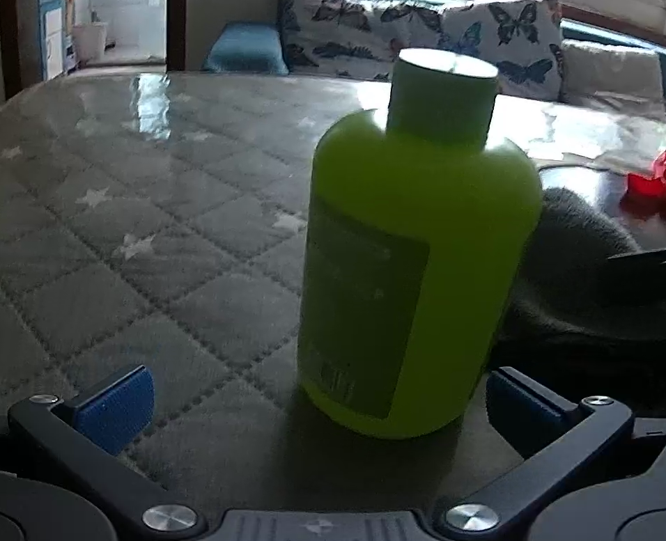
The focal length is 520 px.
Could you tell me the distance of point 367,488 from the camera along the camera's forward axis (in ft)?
0.520

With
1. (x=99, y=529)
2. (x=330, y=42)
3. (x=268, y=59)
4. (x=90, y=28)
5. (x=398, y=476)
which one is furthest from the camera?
(x=90, y=28)

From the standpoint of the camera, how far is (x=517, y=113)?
22.50 inches

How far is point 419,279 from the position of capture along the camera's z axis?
0.428 feet

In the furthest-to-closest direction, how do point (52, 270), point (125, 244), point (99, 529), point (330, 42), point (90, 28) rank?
point (90, 28) → point (330, 42) → point (125, 244) → point (52, 270) → point (99, 529)

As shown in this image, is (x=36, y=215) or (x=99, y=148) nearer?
(x=36, y=215)

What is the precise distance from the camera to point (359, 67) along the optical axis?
5.662ft

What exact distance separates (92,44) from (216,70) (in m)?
2.937

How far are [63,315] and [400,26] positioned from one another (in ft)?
6.007

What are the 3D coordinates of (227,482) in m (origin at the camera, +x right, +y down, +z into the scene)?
(-0.034, 0.069, 0.155)

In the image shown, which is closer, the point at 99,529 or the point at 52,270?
the point at 99,529

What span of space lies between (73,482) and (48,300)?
0.582 feet

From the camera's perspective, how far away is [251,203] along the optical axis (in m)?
0.314

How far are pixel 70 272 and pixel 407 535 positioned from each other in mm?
229

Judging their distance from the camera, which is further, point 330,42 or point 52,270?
point 330,42

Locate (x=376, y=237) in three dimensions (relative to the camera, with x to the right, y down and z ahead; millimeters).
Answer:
(11, -8, 129)

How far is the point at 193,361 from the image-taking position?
199 millimetres

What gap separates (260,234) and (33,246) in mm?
129

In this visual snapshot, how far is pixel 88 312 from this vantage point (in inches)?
8.46

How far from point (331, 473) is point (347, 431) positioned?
0.064ft

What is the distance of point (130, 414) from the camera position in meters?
0.120

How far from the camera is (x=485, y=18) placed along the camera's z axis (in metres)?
1.783

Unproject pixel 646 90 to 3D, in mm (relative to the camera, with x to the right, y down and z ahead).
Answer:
(1378, -769, 1874)
